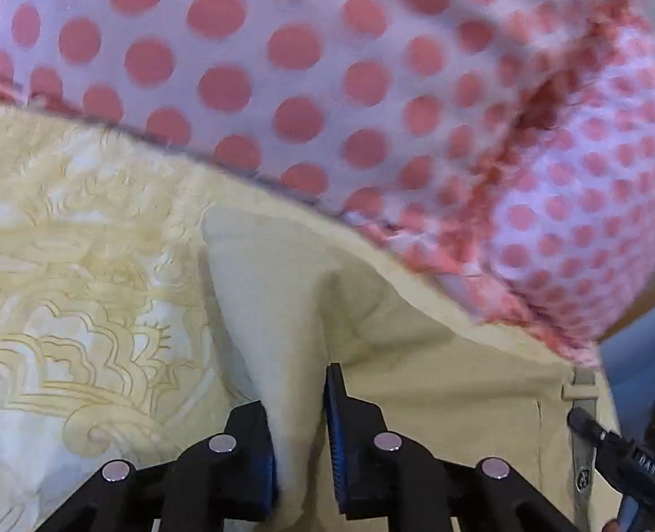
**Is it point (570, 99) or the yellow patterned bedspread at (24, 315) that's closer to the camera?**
yellow patterned bedspread at (24, 315)

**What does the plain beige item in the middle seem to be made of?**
Woven cloth

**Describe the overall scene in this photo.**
Two black gripper fingers reach in from the bottom edge, on either side of a raised fold of plain beige cloth. The cloth lies on a pale yellow and white patterned fabric, with white ruffled fabric covered in pinkish-red dots behind it. Part of another black mechanical device shows at the right edge.

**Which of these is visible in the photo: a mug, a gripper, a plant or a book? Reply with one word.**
Gripper

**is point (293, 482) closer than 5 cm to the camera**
No.

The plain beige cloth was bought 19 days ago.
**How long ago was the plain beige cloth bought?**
The plain beige cloth was bought 19 days ago.

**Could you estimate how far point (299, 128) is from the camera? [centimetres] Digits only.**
18.7

